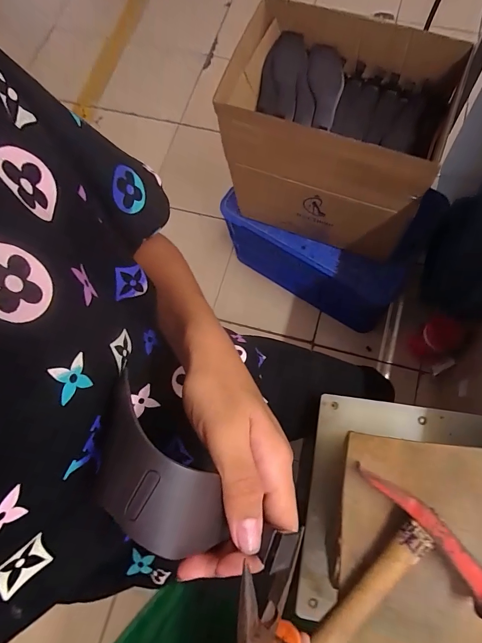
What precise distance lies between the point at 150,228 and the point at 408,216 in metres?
0.639

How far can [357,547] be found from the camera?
0.287 m

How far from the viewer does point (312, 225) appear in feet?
2.908

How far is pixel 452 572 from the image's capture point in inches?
10.25

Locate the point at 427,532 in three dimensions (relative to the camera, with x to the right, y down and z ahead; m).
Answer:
(0.159, 0.178, 0.256)

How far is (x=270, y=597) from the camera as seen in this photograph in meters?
0.182

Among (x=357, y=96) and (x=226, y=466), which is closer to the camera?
(x=226, y=466)

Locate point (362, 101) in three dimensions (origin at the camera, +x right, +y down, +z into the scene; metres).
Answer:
(0.292, -0.513, 0.777)

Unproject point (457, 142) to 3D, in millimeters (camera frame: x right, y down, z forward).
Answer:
(653, -534, 942)

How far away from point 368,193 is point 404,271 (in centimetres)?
28.6

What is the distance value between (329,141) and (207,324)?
517 mm

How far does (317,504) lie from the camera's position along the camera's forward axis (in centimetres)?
43.4

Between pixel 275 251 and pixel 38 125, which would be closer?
pixel 38 125

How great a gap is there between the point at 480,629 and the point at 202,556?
265 mm

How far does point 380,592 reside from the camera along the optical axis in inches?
10.17

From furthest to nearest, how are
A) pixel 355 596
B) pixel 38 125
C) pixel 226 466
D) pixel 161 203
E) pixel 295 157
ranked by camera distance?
pixel 295 157
pixel 161 203
pixel 355 596
pixel 38 125
pixel 226 466

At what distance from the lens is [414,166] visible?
55.9cm

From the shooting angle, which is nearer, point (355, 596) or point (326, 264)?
point (355, 596)

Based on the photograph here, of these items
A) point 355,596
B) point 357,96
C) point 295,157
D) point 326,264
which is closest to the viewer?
point 355,596

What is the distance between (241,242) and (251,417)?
39.39 inches

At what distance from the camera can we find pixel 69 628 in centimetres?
120.6

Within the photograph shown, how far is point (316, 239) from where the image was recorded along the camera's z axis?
94.1cm

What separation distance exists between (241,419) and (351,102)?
87.1 cm
